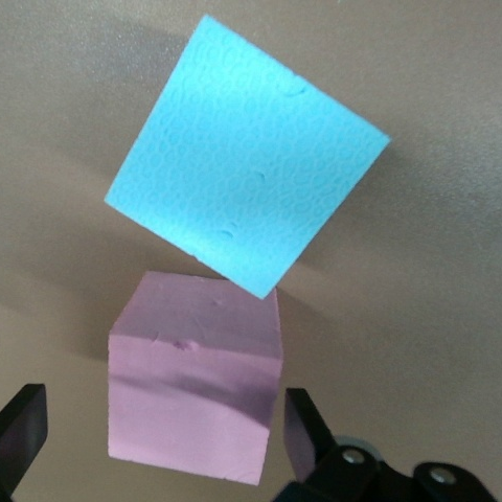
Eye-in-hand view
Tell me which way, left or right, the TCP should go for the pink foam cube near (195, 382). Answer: Right, I think.
